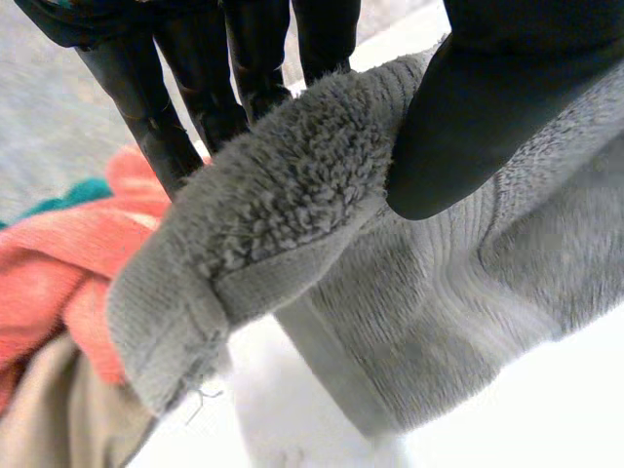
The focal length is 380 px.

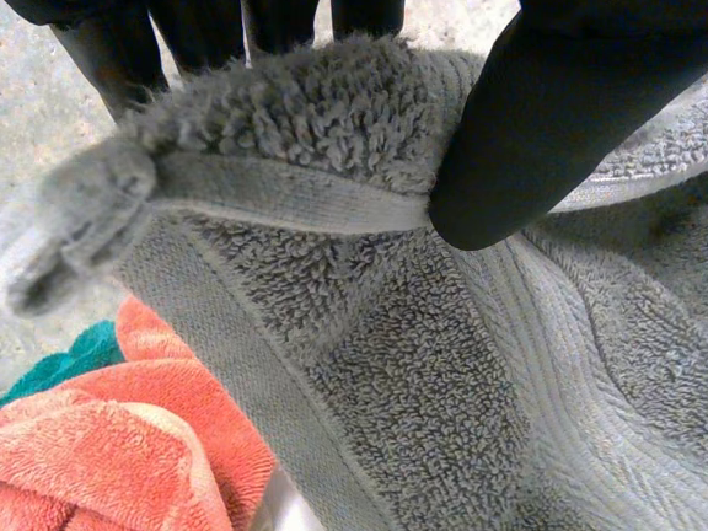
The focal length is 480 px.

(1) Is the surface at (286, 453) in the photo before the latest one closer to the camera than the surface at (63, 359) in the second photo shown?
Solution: yes
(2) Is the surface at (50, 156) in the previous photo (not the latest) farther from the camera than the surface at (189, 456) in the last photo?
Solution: yes
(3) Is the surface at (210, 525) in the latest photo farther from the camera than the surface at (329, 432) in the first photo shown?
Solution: no
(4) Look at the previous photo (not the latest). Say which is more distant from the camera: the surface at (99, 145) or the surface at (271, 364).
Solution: the surface at (99, 145)
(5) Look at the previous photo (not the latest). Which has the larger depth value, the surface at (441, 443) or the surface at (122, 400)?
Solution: the surface at (122, 400)
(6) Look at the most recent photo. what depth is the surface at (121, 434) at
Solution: ~192 mm
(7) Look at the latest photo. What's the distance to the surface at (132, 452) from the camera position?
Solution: ~189 mm
